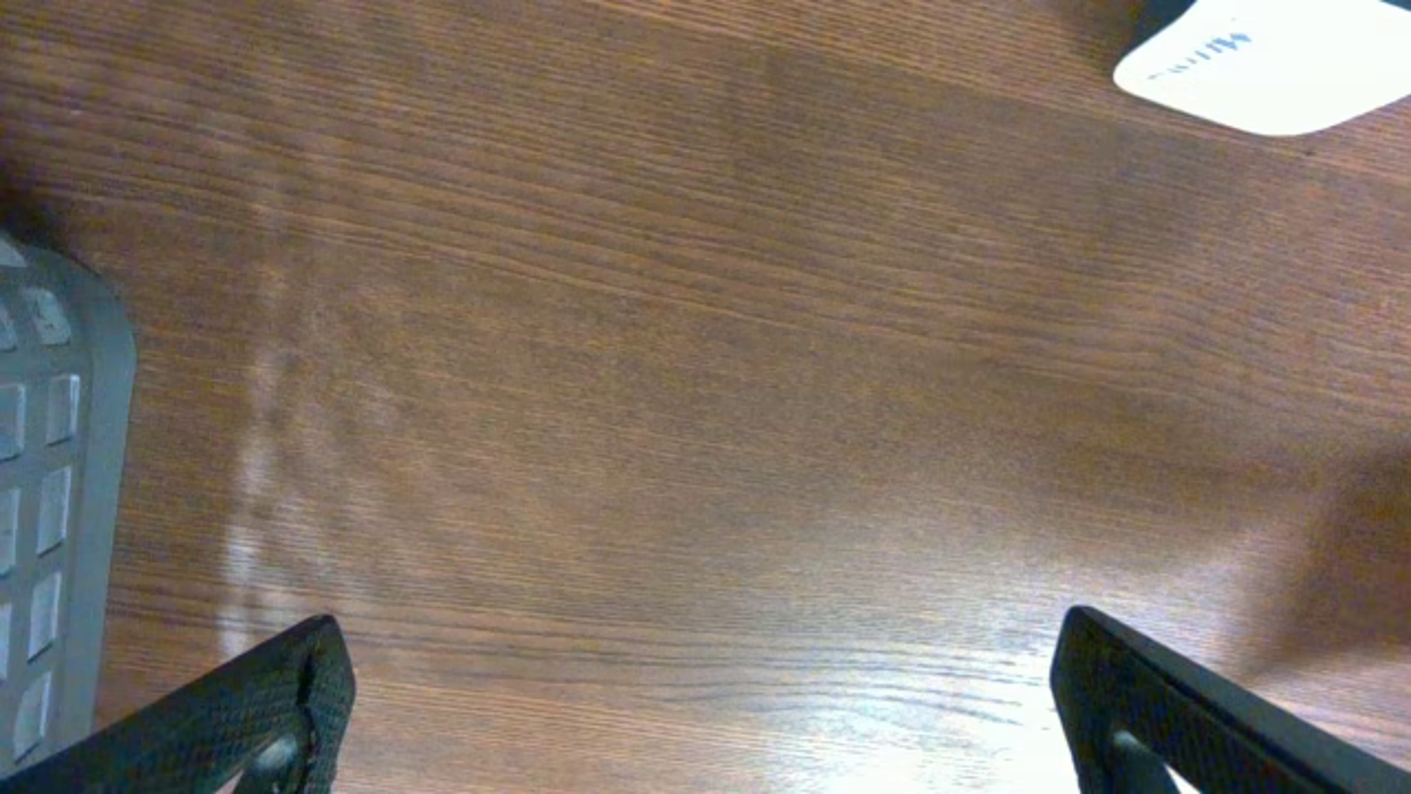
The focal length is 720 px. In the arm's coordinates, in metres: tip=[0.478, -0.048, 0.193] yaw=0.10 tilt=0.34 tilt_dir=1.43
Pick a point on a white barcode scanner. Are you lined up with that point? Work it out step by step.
White barcode scanner: at (1275, 67)
Spot straight below the gripper: (664, 419)
Gap right in the picture ≈ 0.211 m
Gap up in the picture ≈ 0.133 m
Picture right, in the arm's axes = (cos(yaw), sin(yaw)) = (cos(0.10), sin(0.10)) = (0.995, 0.100)
Picture up, in the arm's axes = (-sin(yaw), cos(yaw)) = (-0.100, 0.995)
Move = gap right × picture right + gap up × picture up = 0.211 × (0.995, 0.100) + 0.133 × (-0.100, 0.995) = (0.197, 0.153) m
New position = tip + move = (0.478, -0.048) + (0.197, 0.153) = (0.675, 0.105) m
Distance to move = √(0.197² + 0.153²) = 0.249 m
Lined up (within 0.02 m)? 0.249 ≥ 0.02, so no
